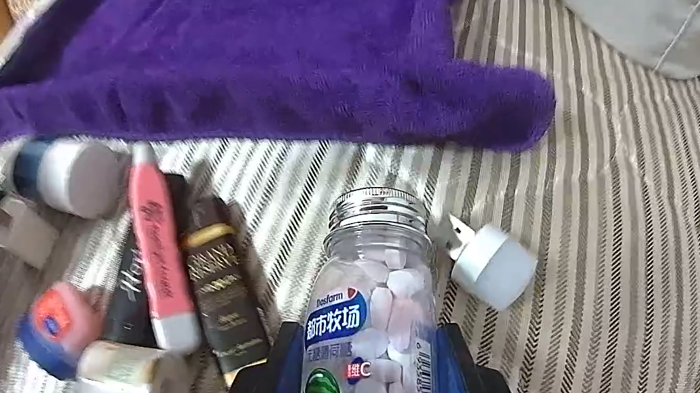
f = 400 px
<question>To get the tape roll sliding toward the white plug night light, which side of it do I hit, right or left, camera view?
(A) right
(B) left</question>
<answer>(B)</answer>
<question>Is it wrong to say that the white plug night light sits right of the tape roll from the camera's point of view?
(A) no
(B) yes</question>
<answer>(A)</answer>
<question>If you stood opposite the camera facing the lens, which side is the dark box at (225,291) on, right or left?
(A) right
(B) left</question>
<answer>(A)</answer>
